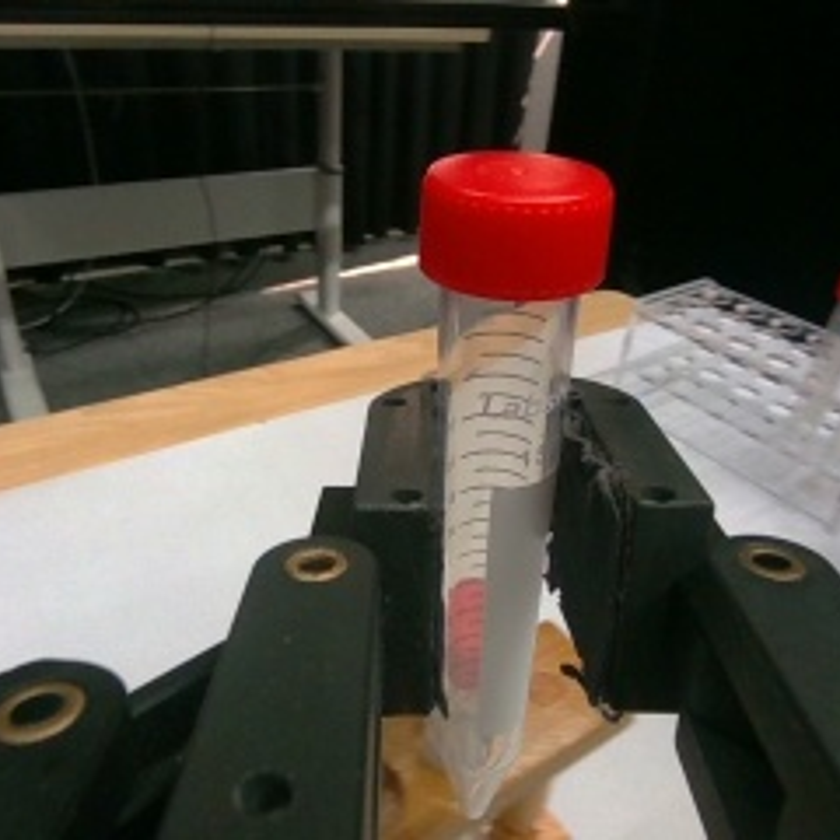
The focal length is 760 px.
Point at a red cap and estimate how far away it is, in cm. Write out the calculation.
Position in the image: (516, 204)
Edges: (421, 225), (610, 225)
Span in pixels = 610 - 421 = 189 px
Physical span: about 1.8 cm
Depth = focal length * physical span / span in pixels = 760 * 1.8 / 189 = 7.2 cm
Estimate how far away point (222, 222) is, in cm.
175.1
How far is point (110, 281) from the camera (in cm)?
209.8
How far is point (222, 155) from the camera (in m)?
2.053
